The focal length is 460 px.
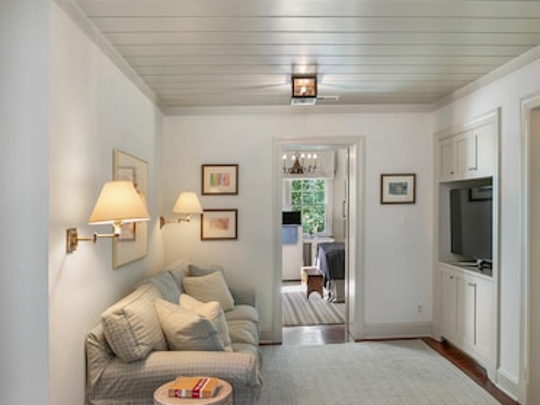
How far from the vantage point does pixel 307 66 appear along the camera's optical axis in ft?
11.5

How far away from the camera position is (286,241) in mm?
9184

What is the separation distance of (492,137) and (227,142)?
255 cm

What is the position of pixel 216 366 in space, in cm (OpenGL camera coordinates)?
(-29, -89, -244)

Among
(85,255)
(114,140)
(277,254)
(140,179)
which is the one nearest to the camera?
(85,255)

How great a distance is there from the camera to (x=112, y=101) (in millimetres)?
3161

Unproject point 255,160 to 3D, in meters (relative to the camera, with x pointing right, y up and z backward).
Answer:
(-0.14, 0.42, -4.87)

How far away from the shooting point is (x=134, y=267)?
11.7 ft

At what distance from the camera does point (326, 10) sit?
8.32 feet

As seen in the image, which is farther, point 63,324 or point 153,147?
point 153,147

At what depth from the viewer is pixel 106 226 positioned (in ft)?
9.65

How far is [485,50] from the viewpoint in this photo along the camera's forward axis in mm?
3158

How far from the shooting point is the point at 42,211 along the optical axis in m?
2.14

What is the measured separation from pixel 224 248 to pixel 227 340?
1899mm

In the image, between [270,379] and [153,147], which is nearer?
[270,379]

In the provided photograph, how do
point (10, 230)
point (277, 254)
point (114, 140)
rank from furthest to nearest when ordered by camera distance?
point (277, 254) → point (114, 140) → point (10, 230)

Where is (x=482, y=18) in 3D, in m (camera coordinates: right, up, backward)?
(1.20, 1.03, -2.62)

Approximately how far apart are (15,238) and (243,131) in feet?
9.94

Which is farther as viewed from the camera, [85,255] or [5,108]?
[85,255]

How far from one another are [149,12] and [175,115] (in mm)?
2322

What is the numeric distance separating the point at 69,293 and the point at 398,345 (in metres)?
3.33

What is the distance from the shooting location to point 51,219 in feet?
7.11

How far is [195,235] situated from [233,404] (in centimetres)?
261
